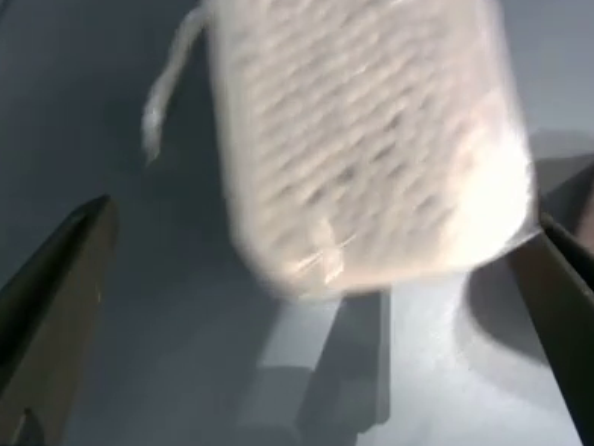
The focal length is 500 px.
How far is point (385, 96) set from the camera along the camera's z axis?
0.369ft

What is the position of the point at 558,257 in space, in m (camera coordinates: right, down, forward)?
(0.053, 0.007, 0.103)

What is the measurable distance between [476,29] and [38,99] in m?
0.168

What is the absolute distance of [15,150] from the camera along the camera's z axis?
0.192 metres

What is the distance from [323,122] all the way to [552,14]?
0.514 feet

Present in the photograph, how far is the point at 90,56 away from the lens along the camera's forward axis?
0.667 feet

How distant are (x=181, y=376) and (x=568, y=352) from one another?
12.5cm

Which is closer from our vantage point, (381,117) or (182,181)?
(381,117)

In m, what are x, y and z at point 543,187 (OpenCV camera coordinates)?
(0.094, -0.013, 0.194)

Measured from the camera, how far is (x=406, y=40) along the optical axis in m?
0.116

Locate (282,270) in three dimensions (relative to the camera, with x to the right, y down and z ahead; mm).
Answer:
(-3, 10, 105)

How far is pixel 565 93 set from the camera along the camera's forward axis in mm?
204

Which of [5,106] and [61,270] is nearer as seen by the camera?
[61,270]

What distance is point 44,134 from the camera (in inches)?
7.63

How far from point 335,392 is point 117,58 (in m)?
0.159

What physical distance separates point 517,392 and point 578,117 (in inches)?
4.32

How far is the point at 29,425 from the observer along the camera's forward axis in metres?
0.076

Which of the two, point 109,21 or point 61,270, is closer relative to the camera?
point 61,270

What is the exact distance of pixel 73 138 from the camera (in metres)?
0.193

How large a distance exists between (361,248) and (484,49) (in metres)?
0.055

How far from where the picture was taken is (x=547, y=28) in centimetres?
21.1
